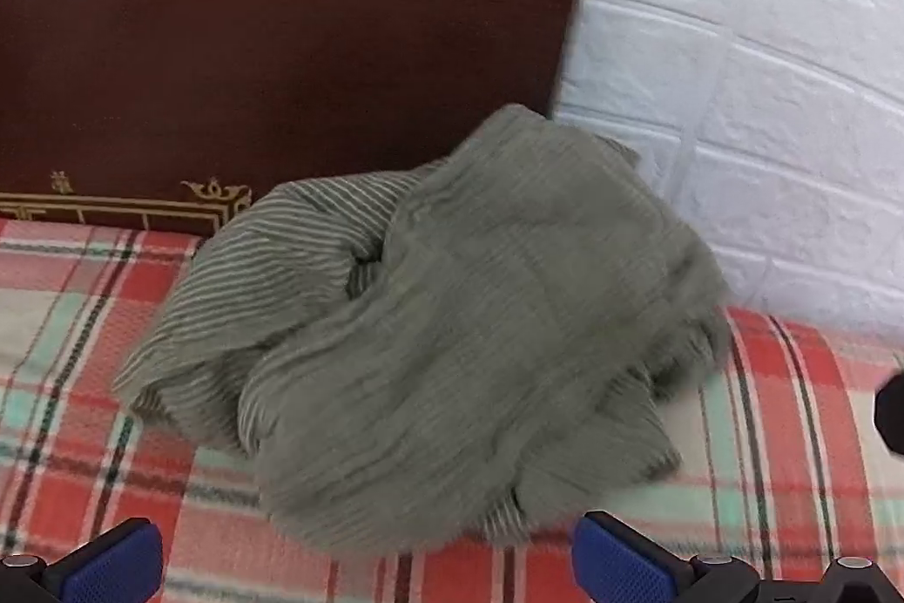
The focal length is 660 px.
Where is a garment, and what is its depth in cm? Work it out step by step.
Pixel: (428, 355)
Edge pixels: (362, 175), (489, 536)
Size in pixels = sqrt((489 - 362)^2 + (536 - 175)^2) = 383 px
True size ≈ 16.5 cm
Distance from the camera = focal length * true size / size in pixels = 660 * 16.5 / 383 = 28.4 cm
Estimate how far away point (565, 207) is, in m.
0.27
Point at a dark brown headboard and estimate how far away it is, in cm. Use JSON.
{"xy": [162, 44], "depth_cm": 31.5}
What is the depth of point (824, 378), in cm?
35.1
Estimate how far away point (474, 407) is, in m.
0.27
